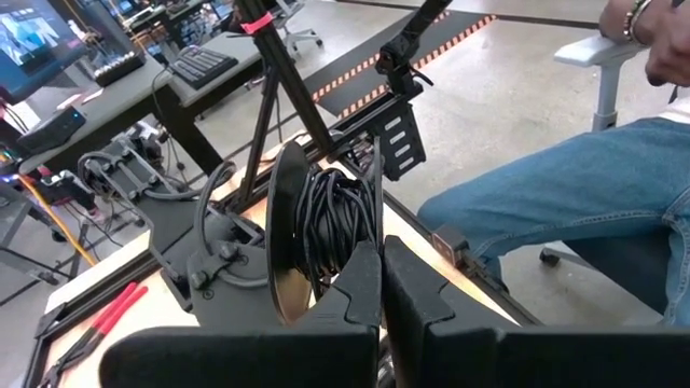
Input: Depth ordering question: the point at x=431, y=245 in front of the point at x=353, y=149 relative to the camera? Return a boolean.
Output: True
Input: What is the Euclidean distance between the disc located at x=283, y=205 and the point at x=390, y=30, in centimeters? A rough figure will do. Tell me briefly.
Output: Straight line: 356cm.
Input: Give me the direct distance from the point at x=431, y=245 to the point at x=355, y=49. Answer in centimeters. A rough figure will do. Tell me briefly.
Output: About 312cm.
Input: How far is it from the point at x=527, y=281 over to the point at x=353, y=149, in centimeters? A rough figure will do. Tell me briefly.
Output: Straight line: 78cm.
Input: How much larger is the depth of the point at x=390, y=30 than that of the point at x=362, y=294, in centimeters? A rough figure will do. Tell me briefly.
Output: Close to 322cm.
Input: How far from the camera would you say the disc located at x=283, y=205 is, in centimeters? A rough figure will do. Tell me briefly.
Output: 13cm, roughly.
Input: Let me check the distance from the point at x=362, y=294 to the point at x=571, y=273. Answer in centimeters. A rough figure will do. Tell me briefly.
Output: approx 130cm
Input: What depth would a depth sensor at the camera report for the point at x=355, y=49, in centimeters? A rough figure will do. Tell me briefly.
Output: The camera is 330cm from the point at x=355, y=49.
